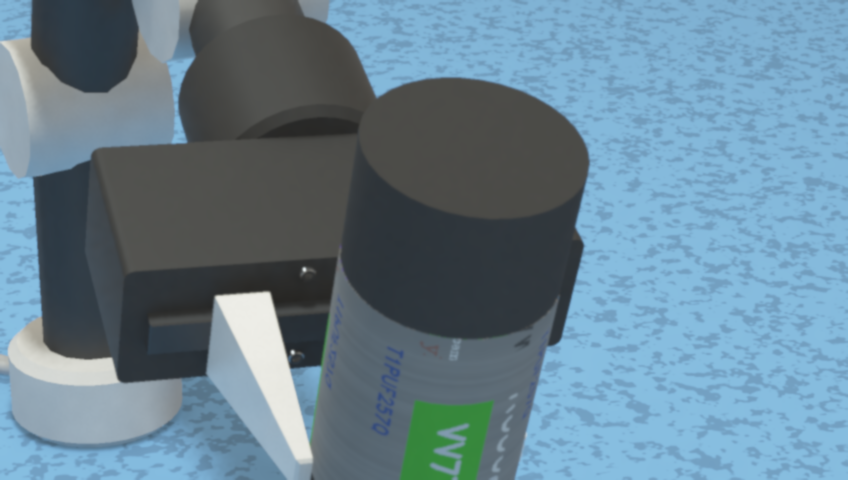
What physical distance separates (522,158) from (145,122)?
0.331m

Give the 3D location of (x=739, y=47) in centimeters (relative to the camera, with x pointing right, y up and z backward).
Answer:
(20.1, 12.3, -137.5)

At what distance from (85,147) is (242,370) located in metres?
0.237

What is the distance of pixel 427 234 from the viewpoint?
53.6cm

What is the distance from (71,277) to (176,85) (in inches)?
17.06

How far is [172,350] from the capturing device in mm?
654

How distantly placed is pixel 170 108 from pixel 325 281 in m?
0.215

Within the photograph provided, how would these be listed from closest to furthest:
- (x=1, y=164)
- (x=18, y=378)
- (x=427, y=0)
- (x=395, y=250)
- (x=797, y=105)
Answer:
(x=395, y=250)
(x=18, y=378)
(x=1, y=164)
(x=797, y=105)
(x=427, y=0)

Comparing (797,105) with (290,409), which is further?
(797,105)

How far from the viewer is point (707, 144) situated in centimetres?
121.9

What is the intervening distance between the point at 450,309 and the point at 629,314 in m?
0.477

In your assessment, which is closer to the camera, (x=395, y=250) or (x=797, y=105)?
(x=395, y=250)

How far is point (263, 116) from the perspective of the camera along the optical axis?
0.697 m

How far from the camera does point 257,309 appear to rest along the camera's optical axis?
64.5 cm

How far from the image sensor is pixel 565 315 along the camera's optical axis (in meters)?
0.701

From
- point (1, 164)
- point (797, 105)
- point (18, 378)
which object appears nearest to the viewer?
point (18, 378)

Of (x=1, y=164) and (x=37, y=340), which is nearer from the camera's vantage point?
(x=37, y=340)

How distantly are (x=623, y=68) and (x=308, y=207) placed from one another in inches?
27.05

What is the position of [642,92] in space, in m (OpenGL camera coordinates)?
(0.131, 0.089, -1.296)

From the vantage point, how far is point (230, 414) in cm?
92.2

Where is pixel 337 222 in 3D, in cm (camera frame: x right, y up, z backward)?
(-2.7, 0.5, -66.9)

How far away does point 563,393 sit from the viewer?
94.3 centimetres

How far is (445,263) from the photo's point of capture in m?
0.540
